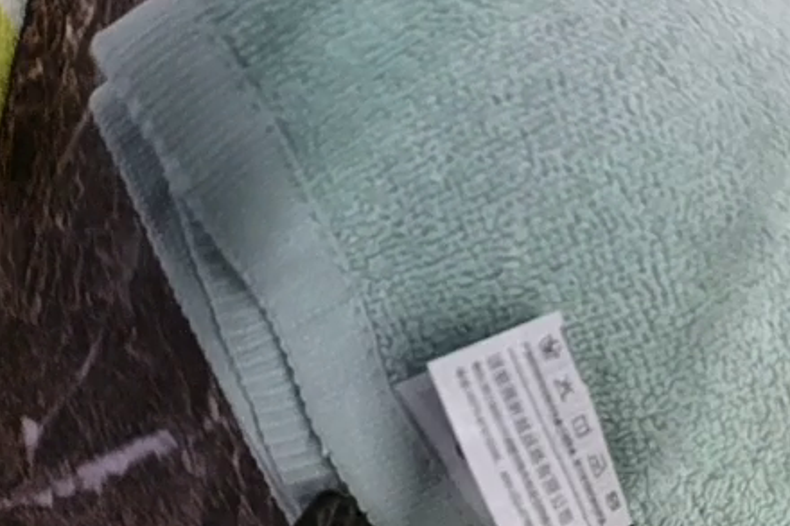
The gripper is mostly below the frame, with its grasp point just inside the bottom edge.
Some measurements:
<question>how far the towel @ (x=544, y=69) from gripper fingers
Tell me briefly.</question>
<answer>I estimate 7.2 cm.</answer>
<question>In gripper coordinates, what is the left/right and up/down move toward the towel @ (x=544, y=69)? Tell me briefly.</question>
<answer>It's 1.2 cm to the right and 6.7 cm up.</answer>
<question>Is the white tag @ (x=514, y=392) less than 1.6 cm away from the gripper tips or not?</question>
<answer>no</answer>
